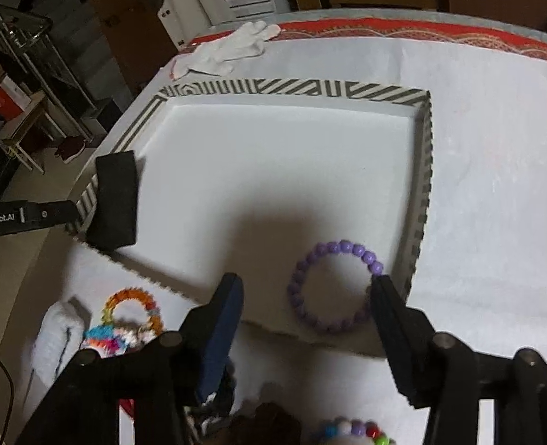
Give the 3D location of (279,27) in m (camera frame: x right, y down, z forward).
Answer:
(0.003, -0.310, 0.413)

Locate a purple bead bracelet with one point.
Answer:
(336, 286)

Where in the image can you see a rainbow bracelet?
(132, 308)

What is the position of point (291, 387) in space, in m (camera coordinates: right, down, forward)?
(0.009, 0.109, 0.180)

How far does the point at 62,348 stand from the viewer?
0.211 m

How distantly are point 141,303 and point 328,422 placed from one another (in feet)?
0.584

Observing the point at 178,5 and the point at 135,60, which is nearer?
the point at 178,5

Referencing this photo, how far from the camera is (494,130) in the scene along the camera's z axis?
229 mm

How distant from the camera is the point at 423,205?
0.609 ft

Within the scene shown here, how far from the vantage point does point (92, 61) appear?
195.6 centimetres

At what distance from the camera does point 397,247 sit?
20.4cm

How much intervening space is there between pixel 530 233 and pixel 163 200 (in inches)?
13.29

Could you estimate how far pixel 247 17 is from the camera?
0.926m

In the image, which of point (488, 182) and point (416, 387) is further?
point (488, 182)

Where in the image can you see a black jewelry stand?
[115,201]

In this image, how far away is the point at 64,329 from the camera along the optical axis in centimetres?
21.4

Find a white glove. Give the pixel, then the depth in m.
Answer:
[231, 50], 0.418 m

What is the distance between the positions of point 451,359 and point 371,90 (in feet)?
0.826

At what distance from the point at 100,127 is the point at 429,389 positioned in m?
2.347

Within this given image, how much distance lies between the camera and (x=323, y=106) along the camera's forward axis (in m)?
0.293

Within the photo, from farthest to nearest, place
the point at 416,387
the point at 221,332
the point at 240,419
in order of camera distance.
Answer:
the point at 240,419 > the point at 221,332 > the point at 416,387
